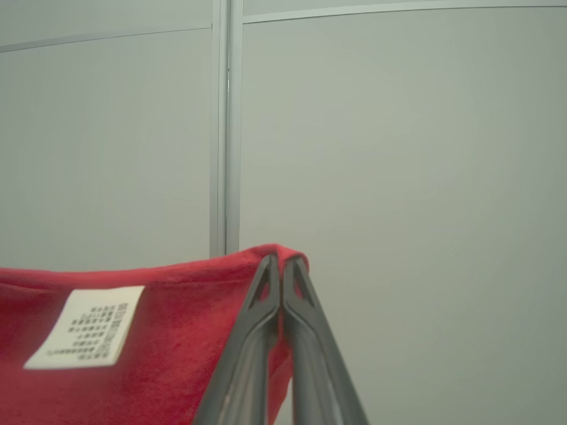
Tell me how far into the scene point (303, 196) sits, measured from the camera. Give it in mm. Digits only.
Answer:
655
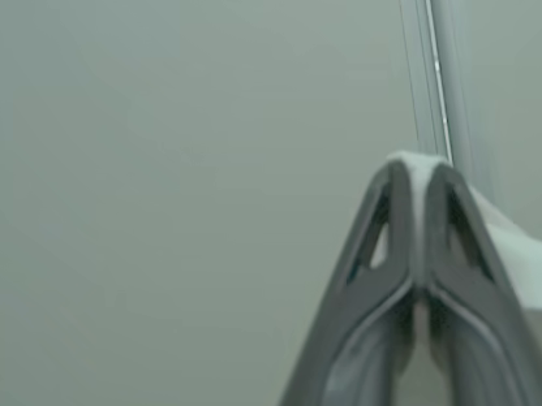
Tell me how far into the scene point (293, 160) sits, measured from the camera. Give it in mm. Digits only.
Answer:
494
